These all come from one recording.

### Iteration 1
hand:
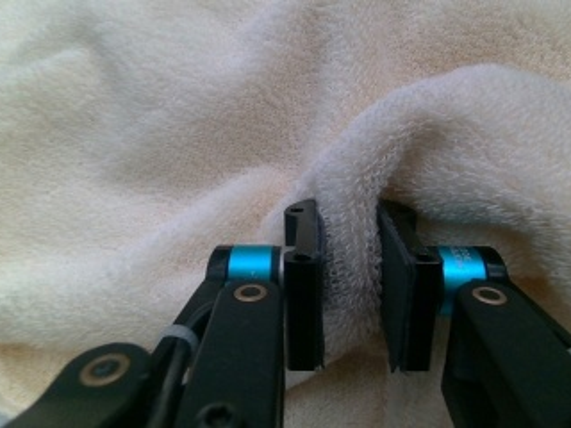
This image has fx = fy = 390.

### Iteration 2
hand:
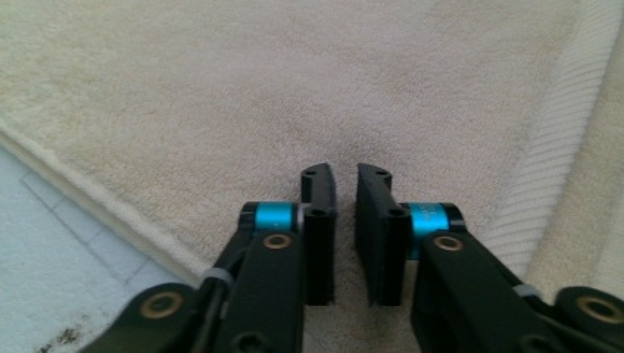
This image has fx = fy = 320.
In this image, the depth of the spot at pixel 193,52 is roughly 162mm.
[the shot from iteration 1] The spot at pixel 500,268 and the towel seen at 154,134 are 129mm apart.
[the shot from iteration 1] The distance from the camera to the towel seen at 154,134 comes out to 153mm.
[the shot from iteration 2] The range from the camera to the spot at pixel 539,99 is 130mm.
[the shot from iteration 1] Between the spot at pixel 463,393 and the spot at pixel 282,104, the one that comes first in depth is the spot at pixel 463,393.
